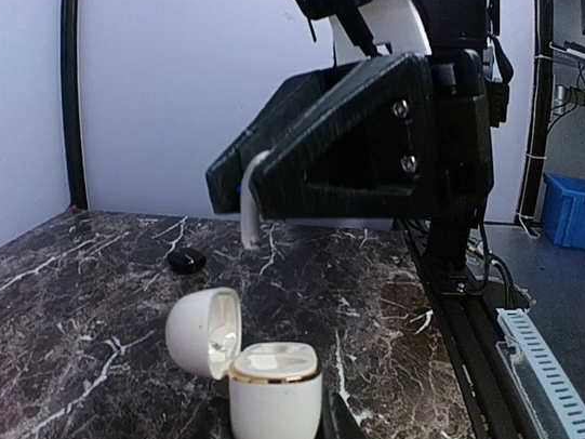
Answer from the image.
Prompt: Need to know if the point at <61, 157> is further from the camera than the point at <292, 413>. Format: JSON
Response: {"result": true}

Prompt: How far is the point at <337, 426> located from the point at <117, 54>? Answer in cm. Format: JSON
Response: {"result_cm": 83.4}

Prompt: How far is the point at <292, 413> from the point at <567, 89>? Answer in cm. Format: JSON
Response: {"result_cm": 82.2}

